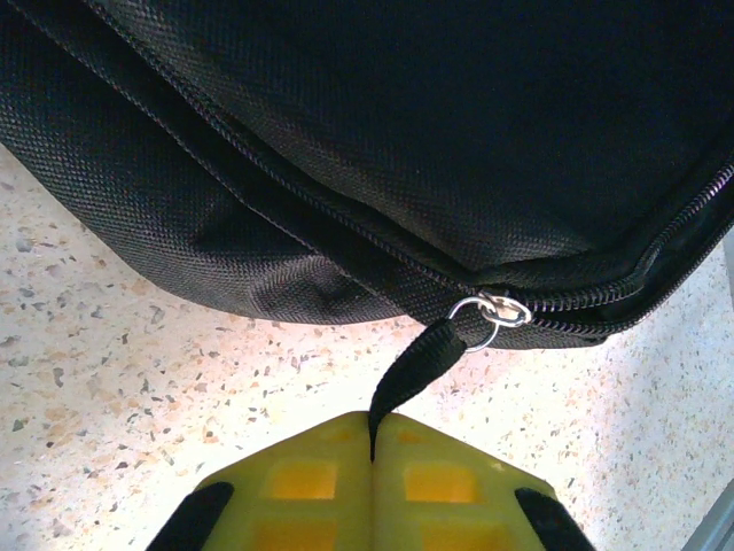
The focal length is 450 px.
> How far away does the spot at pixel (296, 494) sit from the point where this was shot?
71 mm.
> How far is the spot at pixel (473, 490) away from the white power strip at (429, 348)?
No white power strip in view.
